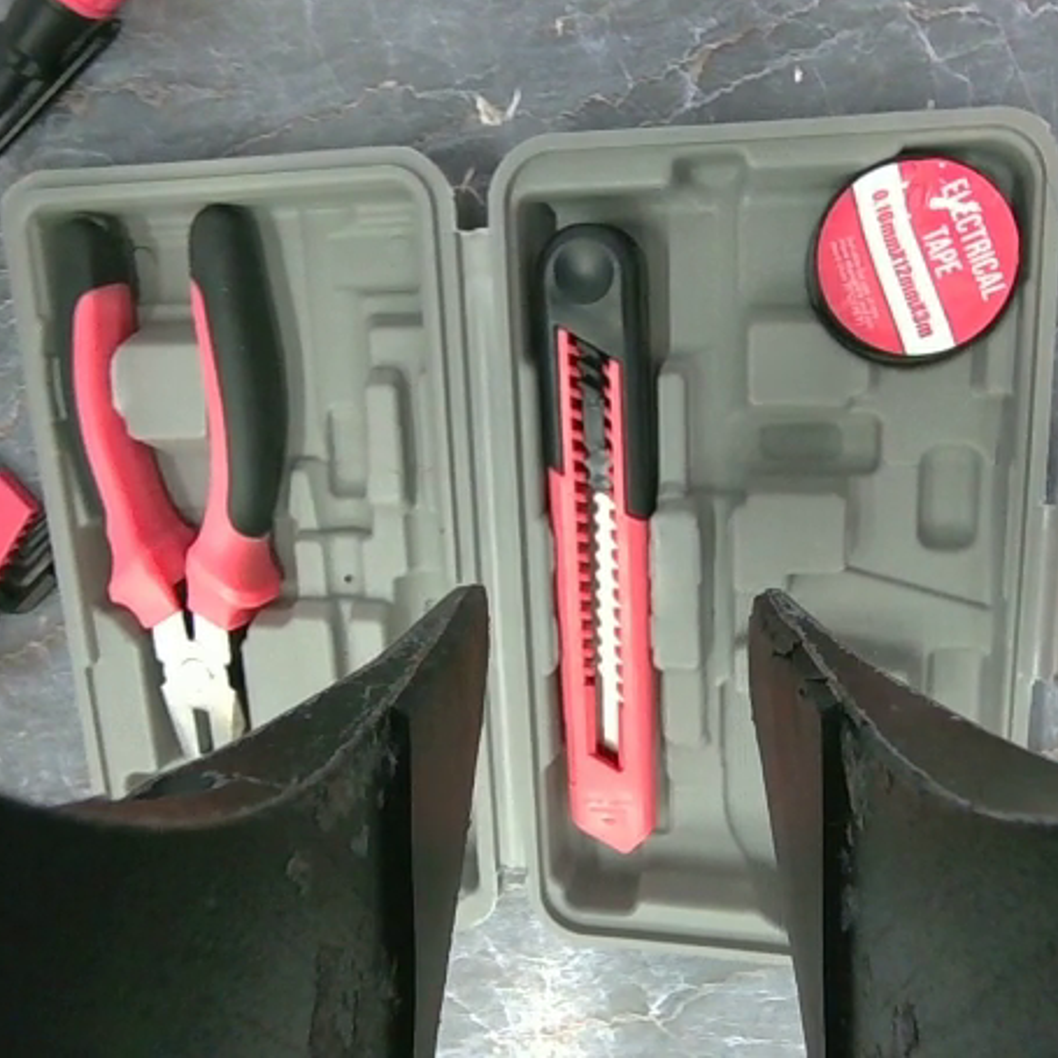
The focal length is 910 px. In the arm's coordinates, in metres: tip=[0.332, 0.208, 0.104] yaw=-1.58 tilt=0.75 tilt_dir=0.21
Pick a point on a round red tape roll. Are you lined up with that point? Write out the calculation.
Round red tape roll: at (914, 266)
Going straight down, the gripper lands at: (677, 528)
Error right in the picture ≈ 0.052 m
Error up in the picture ≈ 0.059 m
Picture right, in the arm's axes = (cos(yaw), sin(yaw)) = (cos(-1.58), sin(-1.58)) = (-0.009, -1.000)
Picture up, in the arm's axes = (-sin(yaw), cos(yaw)) = (1.000, -0.009)
Move = error right · picture right + error up · picture up = 0.052 · (-0.009, -1.000) + 0.059 · (1.000, -0.009) = (0.059, -0.053) m
Goal = tip + move = (0.332, 0.208) + (0.059, -0.053) = (0.391, 0.155) m
Distance to move = √(0.059² + (-0.053)²) = 0.079 m
Lined up (within 0.02 m)? 0.079 ≥ 0.02, so no
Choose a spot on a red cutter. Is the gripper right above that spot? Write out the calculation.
Red cutter: at (594, 308)
Going straight down, the gripper lands at: (677, 528)
Error right in the picture ≈ -0.018 m
Error up in the picture ≈ 0.052 m
Picture right, in the arm's axes = (cos(yaw), sin(yaw)) = (cos(-1.58), sin(-1.58)) = (-0.009, -1.000)
Picture up, in the arm's axes = (-sin(yaw), cos(yaw)) = (1.000, -0.009)
Move = error right · picture right + error up · picture up = -0.018 · (-0.009, -1.000) + 0.052 · (1.000, -0.009) = (0.052, 0.018) m
Goal = tip + move = (0.332, 0.208) + (0.052, 0.018) = (0.384, 0.226) m
Distance to move = √(0.052² + 0.018²) = 0.055 m
Lined up (within 0.02 m)? 0.055 ≥ 0.02, so no
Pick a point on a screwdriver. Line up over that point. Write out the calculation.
Screwdriver: at (61, 24)
Going straight down, the gripper lands at: (677, 528)
Error right in the picture ≈ -0.156 m
Error up in the picture ≈ 0.126 m
Picture right, in the arm's axes = (cos(yaw), sin(yaw)) = (cos(-1.58), sin(-1.58)) = (-0.009, -1.000)
Picture up, in the arm's axes = (-sin(yaw), cos(yaw)) = (1.000, -0.009)
Move = error right · picture right + error up · picture up = -0.156 · (-0.009, -1.000) + 0.126 · (1.000, -0.009) = (0.127, 0.155) m
Goal = tip + move = (0.332, 0.208) + (0.127, 0.155) = (0.459, 0.363) m
Distance to move = √(0.127² + 0.155²) = 0.200 m
Lined up to begin with (within 0.02 m)? 0.200 ≥ 0.02, so no
